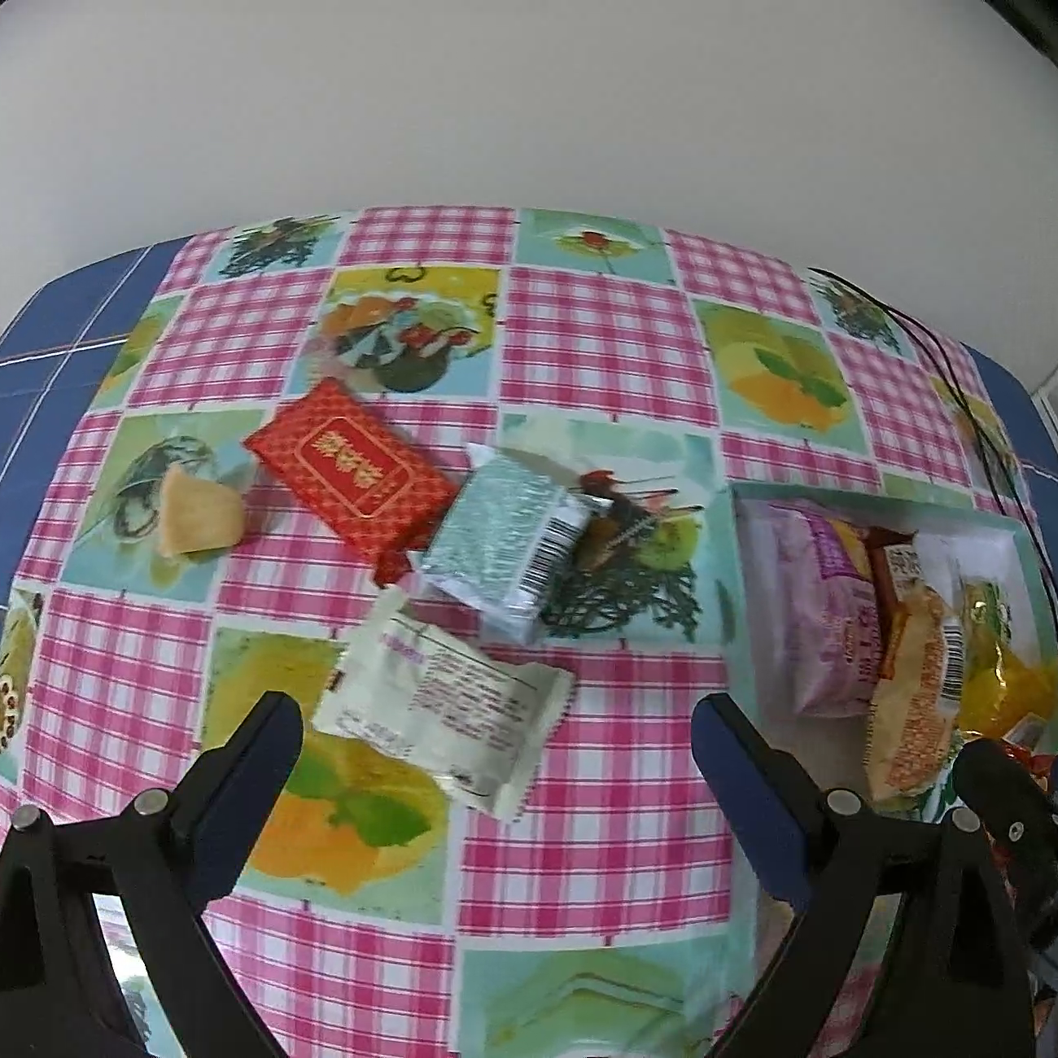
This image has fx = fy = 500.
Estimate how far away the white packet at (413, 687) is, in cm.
19.7
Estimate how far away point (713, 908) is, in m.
0.16
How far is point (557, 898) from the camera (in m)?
0.16
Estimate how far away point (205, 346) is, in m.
0.27
